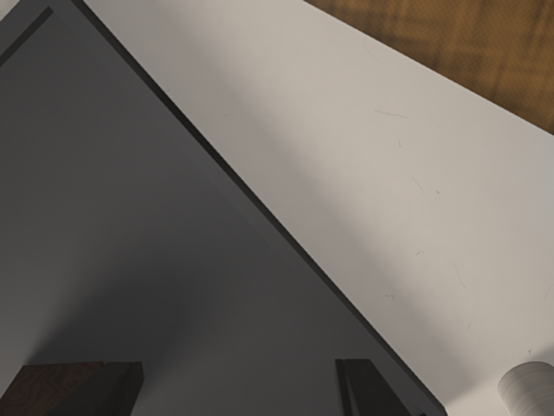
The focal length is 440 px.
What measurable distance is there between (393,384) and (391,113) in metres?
0.151

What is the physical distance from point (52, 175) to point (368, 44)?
0.143 metres

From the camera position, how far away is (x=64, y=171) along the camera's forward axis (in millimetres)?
189

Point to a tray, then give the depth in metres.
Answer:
(154,243), 0.205 metres

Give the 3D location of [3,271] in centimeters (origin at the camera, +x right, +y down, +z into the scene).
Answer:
(-12.9, 3.0, 20.9)

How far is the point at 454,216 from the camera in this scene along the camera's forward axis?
0.678 ft

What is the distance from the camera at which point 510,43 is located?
17.8 centimetres

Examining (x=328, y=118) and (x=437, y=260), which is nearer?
(x=328, y=118)

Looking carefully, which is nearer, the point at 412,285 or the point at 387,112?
the point at 387,112

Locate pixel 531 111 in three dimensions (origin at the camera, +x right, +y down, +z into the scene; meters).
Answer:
(0.109, -0.041, 0.189)

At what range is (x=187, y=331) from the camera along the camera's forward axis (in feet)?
0.742

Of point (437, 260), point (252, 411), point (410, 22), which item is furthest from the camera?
point (252, 411)

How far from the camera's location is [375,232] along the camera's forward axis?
209 millimetres

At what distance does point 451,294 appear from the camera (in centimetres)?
22.5

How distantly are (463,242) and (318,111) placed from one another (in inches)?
3.80

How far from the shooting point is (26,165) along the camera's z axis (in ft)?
0.617

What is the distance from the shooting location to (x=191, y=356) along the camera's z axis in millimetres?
233

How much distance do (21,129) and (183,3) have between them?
0.085 metres
